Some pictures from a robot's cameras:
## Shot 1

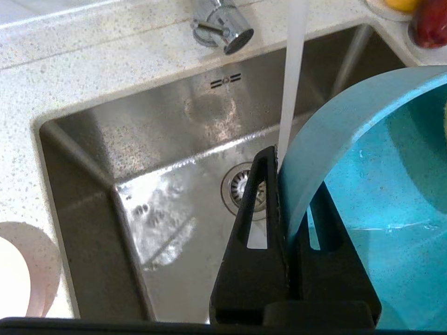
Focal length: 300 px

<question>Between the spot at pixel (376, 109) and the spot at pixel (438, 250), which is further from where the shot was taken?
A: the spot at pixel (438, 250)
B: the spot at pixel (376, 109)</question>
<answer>A</answer>
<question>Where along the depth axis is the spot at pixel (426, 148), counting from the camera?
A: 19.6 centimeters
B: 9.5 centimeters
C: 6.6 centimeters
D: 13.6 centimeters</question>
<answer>D</answer>
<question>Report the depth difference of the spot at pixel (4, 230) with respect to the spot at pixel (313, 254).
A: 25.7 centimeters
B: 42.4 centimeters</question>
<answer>A</answer>
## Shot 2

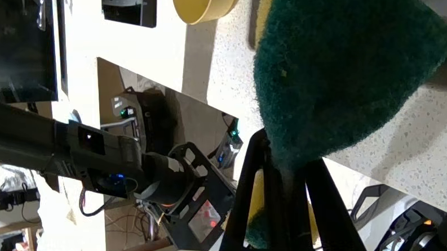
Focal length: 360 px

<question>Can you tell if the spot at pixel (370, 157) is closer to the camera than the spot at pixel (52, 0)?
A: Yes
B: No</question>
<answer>A</answer>
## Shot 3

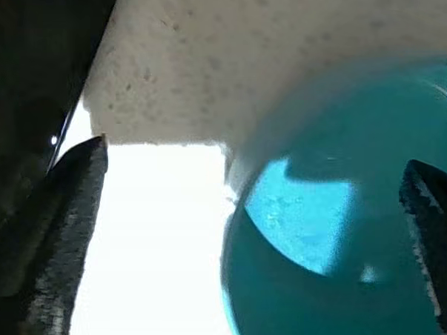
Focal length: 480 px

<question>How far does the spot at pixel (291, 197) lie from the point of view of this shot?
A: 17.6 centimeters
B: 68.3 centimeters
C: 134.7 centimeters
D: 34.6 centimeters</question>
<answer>A</answer>
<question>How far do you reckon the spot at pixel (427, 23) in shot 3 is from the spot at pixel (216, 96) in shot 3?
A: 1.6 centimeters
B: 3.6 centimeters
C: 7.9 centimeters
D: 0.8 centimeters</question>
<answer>C</answer>
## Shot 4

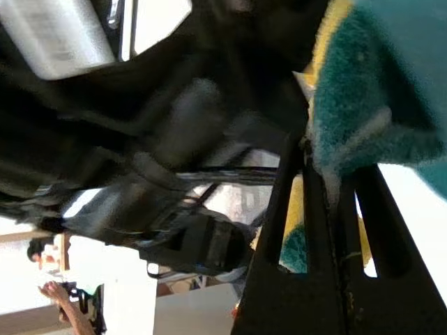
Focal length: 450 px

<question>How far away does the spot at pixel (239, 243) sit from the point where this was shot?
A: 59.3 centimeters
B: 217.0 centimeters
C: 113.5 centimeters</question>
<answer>A</answer>
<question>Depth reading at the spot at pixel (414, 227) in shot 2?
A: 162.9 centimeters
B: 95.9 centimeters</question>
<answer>B</answer>
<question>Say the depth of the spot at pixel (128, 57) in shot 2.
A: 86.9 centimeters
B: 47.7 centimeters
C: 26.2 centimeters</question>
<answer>A</answer>
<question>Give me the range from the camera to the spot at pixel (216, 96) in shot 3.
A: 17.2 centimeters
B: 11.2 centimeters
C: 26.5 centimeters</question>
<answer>A</answer>
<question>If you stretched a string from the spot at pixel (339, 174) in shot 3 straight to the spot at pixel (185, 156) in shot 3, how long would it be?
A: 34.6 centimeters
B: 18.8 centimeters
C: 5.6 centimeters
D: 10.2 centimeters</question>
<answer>C</answer>
